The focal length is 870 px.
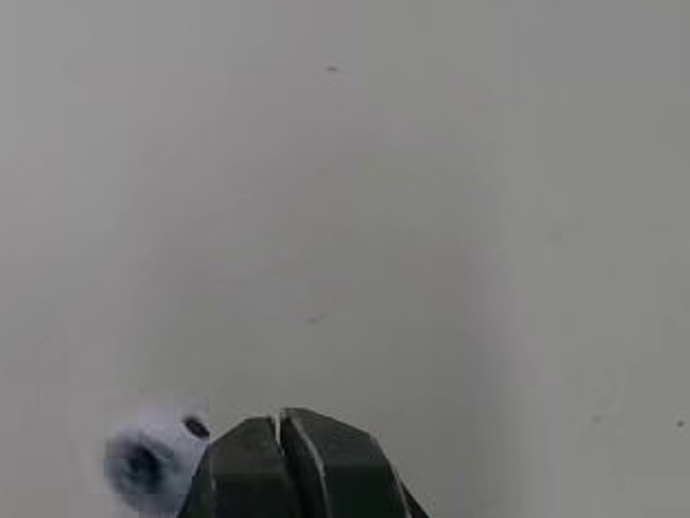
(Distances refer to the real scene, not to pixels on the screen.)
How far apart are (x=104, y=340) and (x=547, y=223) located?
0.069 meters

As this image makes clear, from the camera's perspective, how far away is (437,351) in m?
0.130

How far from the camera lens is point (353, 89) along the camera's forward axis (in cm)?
13.4

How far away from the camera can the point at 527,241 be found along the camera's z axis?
0.450 feet

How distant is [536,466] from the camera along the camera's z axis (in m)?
0.131

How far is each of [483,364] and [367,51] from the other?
0.165 feet

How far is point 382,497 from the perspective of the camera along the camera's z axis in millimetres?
73

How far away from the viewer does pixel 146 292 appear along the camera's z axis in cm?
11.9

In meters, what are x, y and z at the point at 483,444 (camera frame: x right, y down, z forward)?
(0.020, 0.028, 0.130)

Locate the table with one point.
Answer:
[563,155]

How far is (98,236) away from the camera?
0.392 feet

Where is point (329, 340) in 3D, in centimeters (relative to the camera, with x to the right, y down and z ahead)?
(-0.2, 1.2, 12.5)

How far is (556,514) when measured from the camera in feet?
0.428
